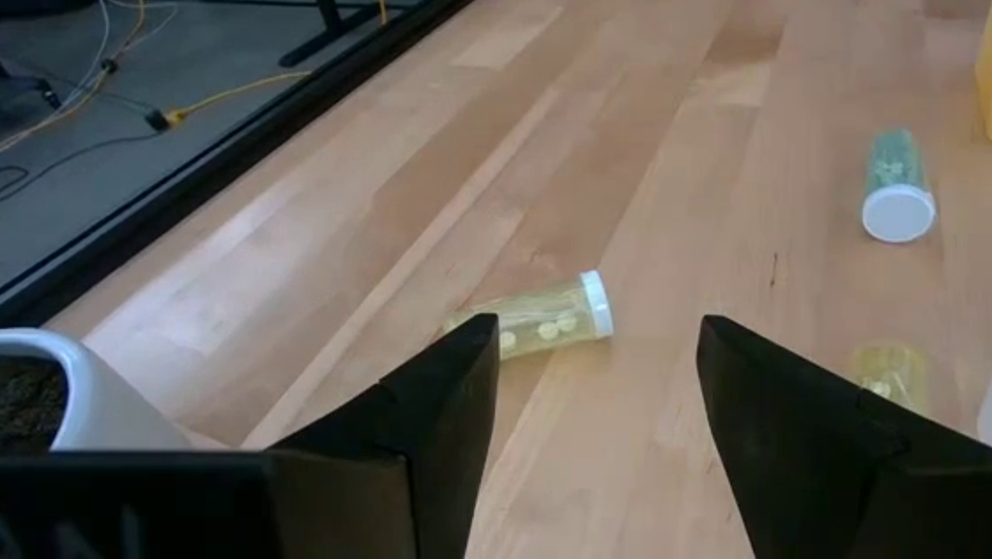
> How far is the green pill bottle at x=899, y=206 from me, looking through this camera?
25.0cm
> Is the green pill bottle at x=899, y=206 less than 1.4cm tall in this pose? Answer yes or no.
No
